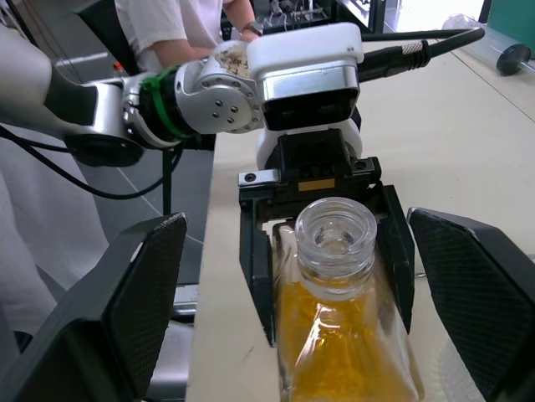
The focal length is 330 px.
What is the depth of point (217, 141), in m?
0.441
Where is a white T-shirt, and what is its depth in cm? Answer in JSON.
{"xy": [149, 21], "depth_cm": 84.2}
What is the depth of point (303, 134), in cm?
16.2
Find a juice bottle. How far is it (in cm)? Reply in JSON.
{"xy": [344, 351], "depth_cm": 11.2}
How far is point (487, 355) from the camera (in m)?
0.068
